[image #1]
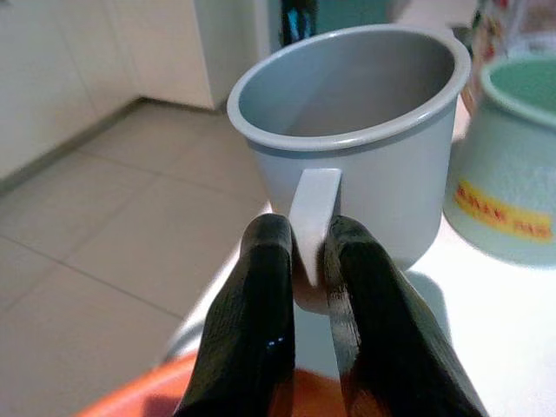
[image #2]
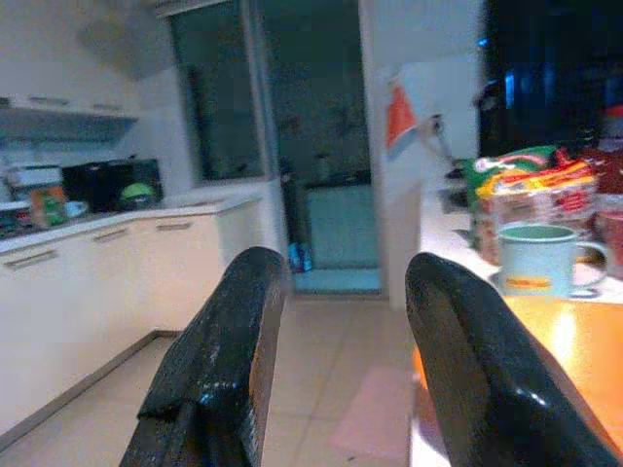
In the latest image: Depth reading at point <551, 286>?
448 mm
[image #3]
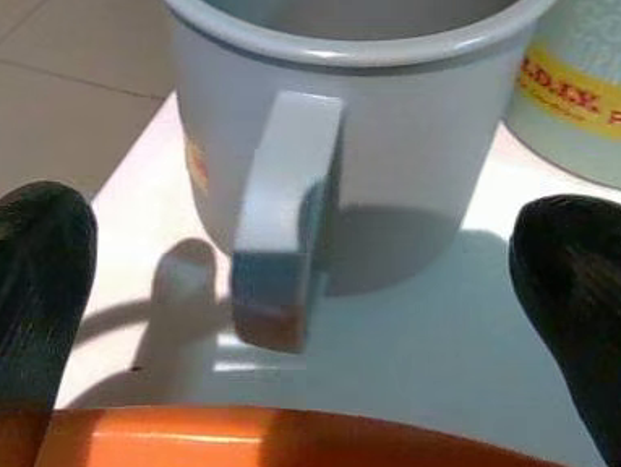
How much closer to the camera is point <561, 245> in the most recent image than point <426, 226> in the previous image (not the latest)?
781 mm
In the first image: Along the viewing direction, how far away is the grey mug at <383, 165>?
114 mm
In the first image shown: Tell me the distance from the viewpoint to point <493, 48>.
258 mm
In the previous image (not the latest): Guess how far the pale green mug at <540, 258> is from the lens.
442 mm
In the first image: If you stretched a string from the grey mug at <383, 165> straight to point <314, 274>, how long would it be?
43 mm
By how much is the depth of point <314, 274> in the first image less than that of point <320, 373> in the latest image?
54 mm
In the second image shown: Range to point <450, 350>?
72 mm
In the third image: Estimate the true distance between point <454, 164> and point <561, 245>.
49 mm
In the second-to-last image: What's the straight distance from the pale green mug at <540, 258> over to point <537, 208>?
151 mm
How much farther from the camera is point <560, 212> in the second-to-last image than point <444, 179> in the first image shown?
410 mm
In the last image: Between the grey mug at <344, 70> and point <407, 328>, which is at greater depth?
point <407, 328>
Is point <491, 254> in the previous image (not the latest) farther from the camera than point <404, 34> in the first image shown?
yes
